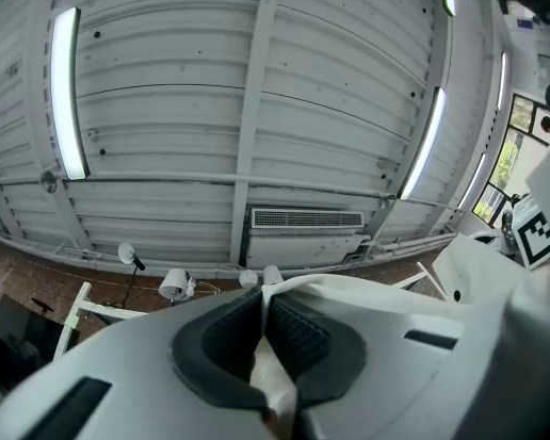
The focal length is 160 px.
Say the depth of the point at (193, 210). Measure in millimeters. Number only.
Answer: 1458
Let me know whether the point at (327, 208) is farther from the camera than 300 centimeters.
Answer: No
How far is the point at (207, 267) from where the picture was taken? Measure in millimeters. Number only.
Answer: 1564
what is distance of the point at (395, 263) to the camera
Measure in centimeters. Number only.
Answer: 241.2
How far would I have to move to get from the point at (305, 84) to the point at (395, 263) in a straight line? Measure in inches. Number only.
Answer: 114.8
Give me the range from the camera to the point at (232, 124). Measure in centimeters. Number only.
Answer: 107.9
